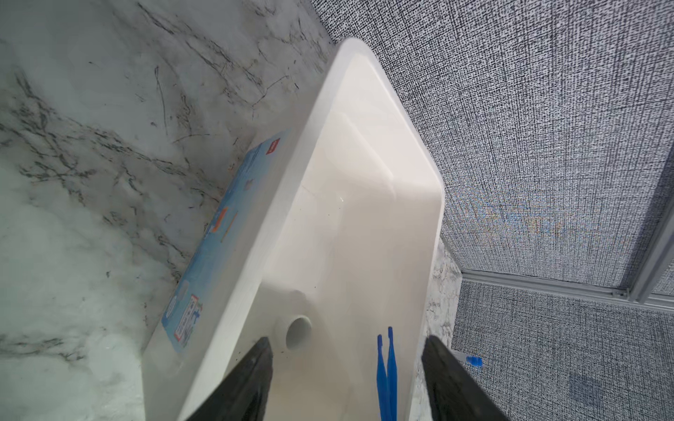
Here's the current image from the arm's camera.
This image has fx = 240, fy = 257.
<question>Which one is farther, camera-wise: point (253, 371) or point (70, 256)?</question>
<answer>point (70, 256)</answer>
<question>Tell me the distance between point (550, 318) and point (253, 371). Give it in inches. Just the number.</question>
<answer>41</answer>
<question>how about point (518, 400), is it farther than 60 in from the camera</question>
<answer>Nope</answer>
